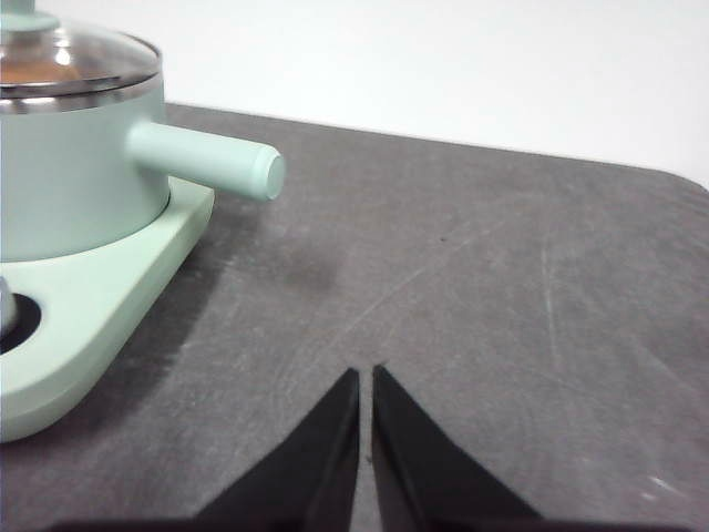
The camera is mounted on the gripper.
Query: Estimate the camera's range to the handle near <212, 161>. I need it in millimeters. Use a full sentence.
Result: The handle near <212, 161> has a depth from the camera of 268mm.
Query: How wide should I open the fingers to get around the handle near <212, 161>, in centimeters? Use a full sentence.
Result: The handle near <212, 161> is roughly 2.7cm across.
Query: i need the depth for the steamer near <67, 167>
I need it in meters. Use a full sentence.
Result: Looking through the camera, the steamer near <67, 167> is about 0.256m away.
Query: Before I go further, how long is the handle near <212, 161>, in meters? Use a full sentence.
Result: Physically, the handle near <212, 161> is about 0.087m in length.
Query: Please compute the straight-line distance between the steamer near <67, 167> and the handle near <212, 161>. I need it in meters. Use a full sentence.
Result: The distance separating the steamer near <67, 167> and the handle near <212, 161> is roughly 0.071m.
